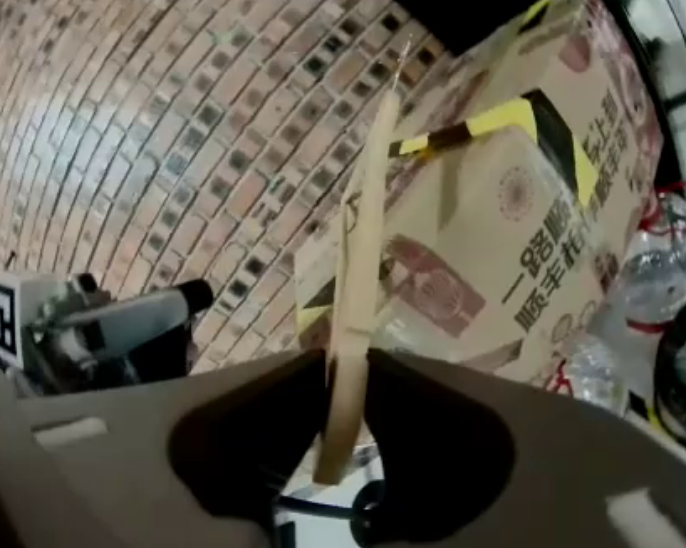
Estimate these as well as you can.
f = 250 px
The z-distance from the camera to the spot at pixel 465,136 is 9.2 inches.
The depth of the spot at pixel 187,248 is 22.9 inches.
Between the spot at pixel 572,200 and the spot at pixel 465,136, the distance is 5.2 inches.
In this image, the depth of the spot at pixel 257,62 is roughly 17.0 inches.
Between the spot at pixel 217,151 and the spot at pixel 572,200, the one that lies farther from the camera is the spot at pixel 217,151.
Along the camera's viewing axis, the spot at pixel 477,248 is 7.5 inches out.
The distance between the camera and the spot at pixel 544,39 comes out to 6.7 inches.
